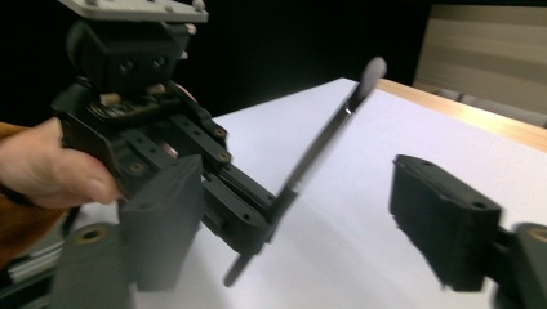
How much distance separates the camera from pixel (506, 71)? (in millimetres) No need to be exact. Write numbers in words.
One thousand two hundred forty-nine millimetres.
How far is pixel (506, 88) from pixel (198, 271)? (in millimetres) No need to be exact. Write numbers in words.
One thousand five hundred eighty-two millimetres.
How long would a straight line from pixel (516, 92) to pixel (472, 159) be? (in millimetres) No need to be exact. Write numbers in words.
One thousand two hundred eighty-three millimetres.
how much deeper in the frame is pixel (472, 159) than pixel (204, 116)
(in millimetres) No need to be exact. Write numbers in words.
One hundred forty-nine millimetres.
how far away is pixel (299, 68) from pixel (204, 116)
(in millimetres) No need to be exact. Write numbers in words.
Nine hundred twenty-four millimetres.
